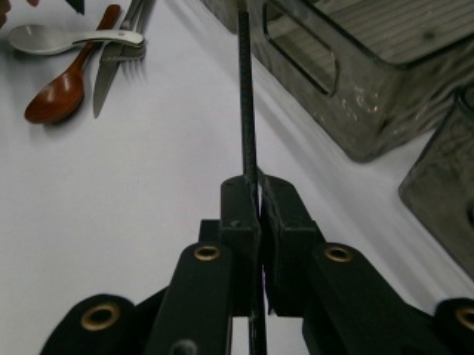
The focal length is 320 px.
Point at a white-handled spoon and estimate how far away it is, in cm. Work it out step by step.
Pixel: (37, 40)
Edges: (9, 39), (142, 39)
Span in the image = 142 - 9 = 133 px
Actual span ≈ 13.5 cm
Depth = focal length · actual span / span in the image = 320 · 13.5 / 133 = 32.5 cm
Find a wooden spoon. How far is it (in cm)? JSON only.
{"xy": [55, 102], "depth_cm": 26.3}
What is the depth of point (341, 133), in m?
0.205
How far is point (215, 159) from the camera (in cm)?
22.6
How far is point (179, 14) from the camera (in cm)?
33.6
